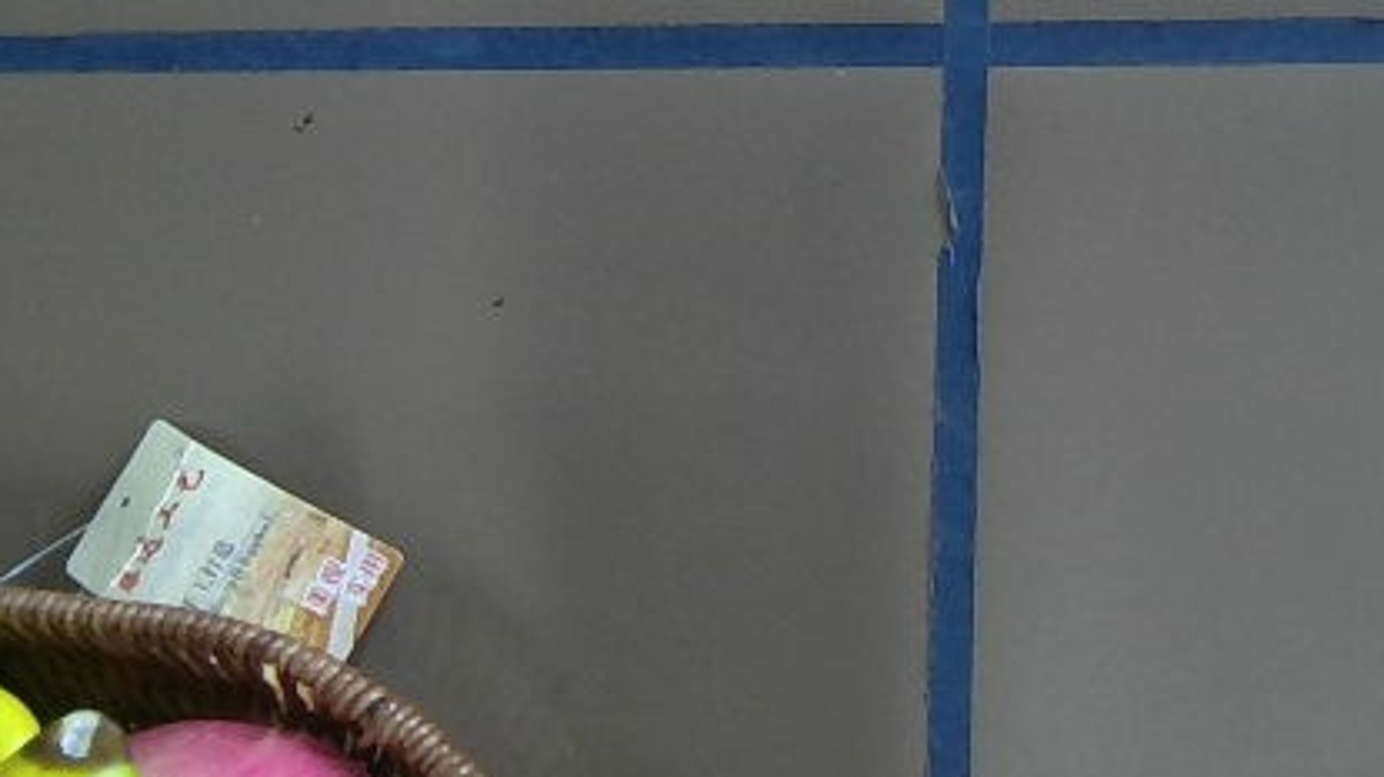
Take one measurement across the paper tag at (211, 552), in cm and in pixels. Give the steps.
True span ~ 7.0 cm
Opposite edges: (110, 497), (356, 632)
Span in pixels = sqrt((356 - 110)**2 + (632 - 497)**2) = 281 px
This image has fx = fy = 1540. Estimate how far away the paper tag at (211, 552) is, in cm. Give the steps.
Depth = focal length * true span / span in pixels = 1540 * 7.0 / 281 = 38.4 cm
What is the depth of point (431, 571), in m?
0.368
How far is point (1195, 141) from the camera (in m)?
0.342
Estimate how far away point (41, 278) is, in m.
0.382
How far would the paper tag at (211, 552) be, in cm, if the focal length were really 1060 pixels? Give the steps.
Depth = focal length * true span / span in pixels = 1060 * 7.0 / 281 = 26.4 cm
